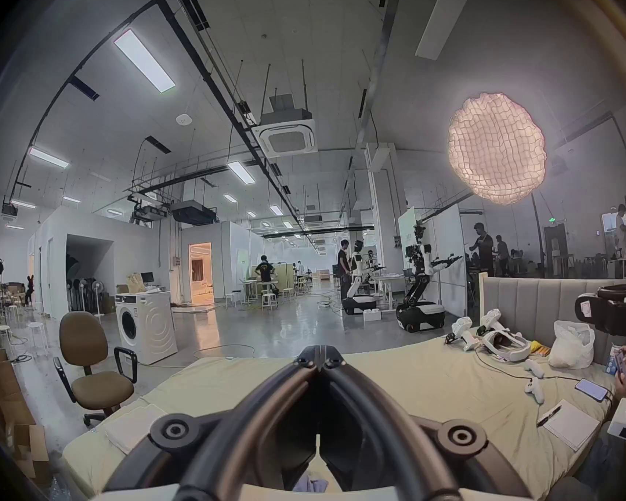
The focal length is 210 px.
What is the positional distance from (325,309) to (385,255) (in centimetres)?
242.0

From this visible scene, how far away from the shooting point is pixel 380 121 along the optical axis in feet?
16.844

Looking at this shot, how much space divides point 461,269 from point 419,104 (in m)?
4.582

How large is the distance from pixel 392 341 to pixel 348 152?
20.812 feet

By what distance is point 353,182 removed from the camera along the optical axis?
7.570m

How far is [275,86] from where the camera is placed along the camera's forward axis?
383.1 centimetres

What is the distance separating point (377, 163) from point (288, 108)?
275.9cm

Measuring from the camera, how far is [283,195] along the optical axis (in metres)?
7.330

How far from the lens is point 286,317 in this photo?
14.437ft

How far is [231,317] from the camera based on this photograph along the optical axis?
4.561m

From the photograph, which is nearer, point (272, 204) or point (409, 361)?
point (409, 361)

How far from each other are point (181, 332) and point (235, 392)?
11.184 feet

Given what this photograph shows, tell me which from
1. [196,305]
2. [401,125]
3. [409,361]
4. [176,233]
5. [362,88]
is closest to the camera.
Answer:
[409,361]

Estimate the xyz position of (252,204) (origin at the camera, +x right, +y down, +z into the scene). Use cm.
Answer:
(-234.9, -180.7, 774.9)

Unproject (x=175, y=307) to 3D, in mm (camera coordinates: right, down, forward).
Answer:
(-4559, 1816, 5741)

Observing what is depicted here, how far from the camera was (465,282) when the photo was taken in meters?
2.446

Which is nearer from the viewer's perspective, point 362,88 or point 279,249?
point 362,88

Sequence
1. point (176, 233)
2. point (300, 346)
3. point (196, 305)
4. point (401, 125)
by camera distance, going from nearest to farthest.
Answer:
point (300, 346) < point (401, 125) < point (196, 305) < point (176, 233)

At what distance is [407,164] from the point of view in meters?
6.786

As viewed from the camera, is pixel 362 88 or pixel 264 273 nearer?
pixel 362 88

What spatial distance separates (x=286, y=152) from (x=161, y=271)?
233.68 inches

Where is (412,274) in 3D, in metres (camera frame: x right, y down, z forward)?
(1.513, 0.362, 2.903)

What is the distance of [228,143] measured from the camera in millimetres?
5493
